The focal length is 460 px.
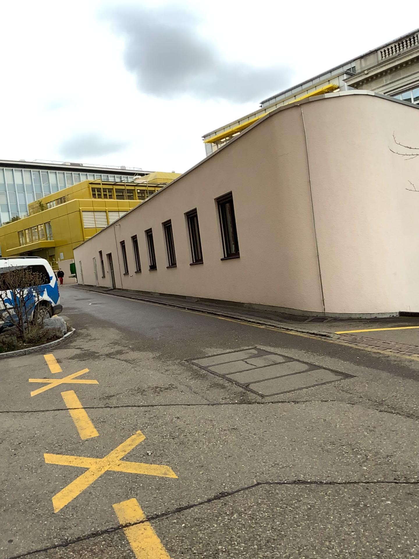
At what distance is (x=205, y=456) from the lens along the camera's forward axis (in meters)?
3.37

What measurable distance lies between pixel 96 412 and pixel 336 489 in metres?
2.51

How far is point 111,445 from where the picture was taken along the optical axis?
12.3ft

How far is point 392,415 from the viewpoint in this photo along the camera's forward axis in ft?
12.6

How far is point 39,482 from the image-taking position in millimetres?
3193

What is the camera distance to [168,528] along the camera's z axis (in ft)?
8.22

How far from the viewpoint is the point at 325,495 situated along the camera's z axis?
2.70m

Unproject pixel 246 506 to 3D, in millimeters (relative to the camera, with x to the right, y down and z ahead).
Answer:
(219, 1338, 2662)

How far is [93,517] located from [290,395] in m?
2.44

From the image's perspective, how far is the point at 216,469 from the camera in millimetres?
3152

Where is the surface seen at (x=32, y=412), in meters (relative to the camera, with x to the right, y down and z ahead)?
(-1.76, 1.39, 4.64)

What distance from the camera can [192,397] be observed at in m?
4.78

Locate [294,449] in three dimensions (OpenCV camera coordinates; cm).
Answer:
(62, 127, 335)

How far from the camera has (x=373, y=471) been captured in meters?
2.94
